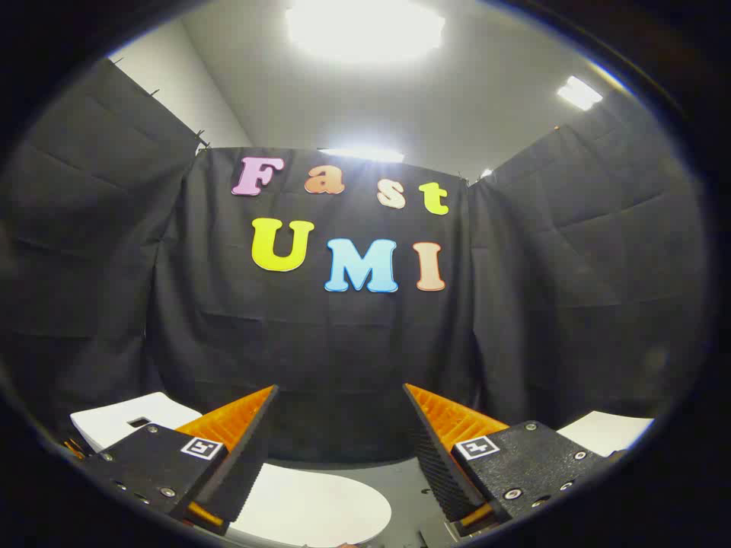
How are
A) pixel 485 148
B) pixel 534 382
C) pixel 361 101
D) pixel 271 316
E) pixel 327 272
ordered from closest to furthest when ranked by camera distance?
pixel 534 382 < pixel 271 316 < pixel 327 272 < pixel 361 101 < pixel 485 148

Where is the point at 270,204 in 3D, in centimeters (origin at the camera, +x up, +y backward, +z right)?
(46.3, -130.4, -53.4)

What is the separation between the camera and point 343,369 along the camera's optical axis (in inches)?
43.31

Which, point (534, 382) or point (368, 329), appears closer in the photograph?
point (534, 382)

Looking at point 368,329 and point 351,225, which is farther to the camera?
point 351,225

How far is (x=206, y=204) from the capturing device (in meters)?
1.169

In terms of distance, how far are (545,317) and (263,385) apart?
129.1 centimetres

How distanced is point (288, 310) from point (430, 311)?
28.53 inches

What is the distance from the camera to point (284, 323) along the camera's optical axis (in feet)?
3.646

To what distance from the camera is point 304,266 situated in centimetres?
122.6

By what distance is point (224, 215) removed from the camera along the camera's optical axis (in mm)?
1185

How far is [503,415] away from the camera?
2.529 feet

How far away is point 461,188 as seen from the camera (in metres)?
1.648

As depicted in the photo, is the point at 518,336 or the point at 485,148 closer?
the point at 518,336

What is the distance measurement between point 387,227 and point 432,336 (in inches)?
28.67

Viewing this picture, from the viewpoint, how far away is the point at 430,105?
2095mm

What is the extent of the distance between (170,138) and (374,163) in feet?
4.536

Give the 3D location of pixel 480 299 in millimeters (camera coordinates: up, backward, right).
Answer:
(-140, -1152, 579)

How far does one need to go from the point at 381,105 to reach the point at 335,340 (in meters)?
2.831

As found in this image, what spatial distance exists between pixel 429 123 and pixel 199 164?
2.552 meters

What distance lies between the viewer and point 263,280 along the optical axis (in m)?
1.155

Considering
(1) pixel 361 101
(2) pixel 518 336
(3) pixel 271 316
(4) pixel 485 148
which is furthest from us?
(4) pixel 485 148

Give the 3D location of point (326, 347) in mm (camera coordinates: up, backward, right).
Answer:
(-396, -1117, -182)
